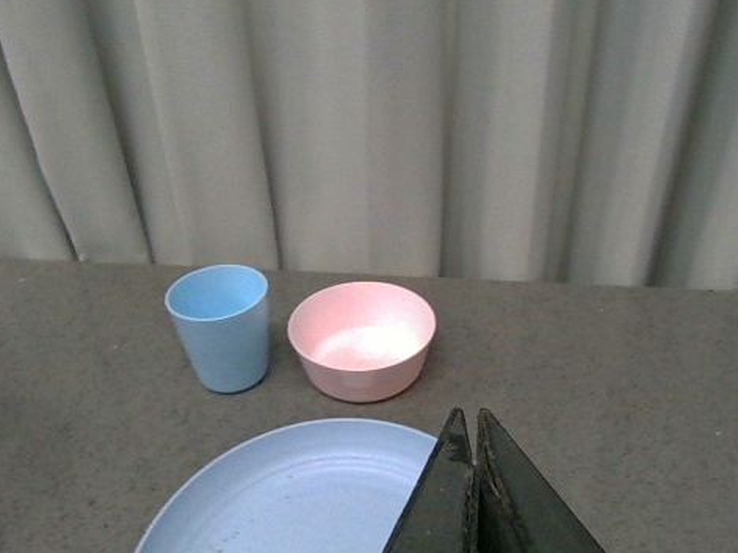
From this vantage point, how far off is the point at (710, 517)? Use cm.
Depth: 38.7 centimeters.
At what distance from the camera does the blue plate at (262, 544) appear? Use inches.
I'd say 14.9 inches.
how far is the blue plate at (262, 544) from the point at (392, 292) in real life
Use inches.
They're about 9.6 inches apart.
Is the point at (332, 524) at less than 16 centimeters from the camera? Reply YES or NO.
NO
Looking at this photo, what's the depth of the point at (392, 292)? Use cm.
Roughly 55.3 centimeters from the viewpoint.
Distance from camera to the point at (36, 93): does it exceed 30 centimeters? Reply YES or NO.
YES
